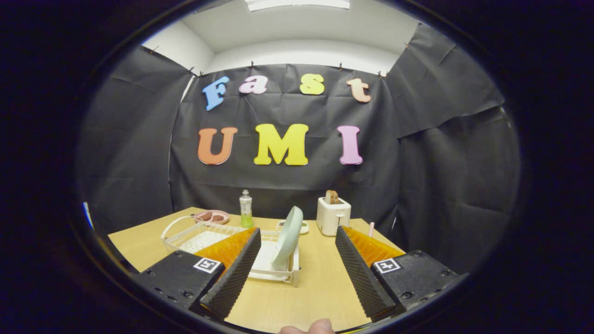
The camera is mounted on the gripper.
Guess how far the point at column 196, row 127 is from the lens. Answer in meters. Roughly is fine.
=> About 0.92m.
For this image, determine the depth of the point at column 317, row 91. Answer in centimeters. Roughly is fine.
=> About 100cm.
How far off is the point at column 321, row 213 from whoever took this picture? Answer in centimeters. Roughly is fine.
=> About 66cm.
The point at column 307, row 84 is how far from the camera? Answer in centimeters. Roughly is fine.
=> About 100cm.
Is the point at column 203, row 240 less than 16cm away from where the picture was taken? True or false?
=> False.
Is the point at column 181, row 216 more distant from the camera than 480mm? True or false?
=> True.
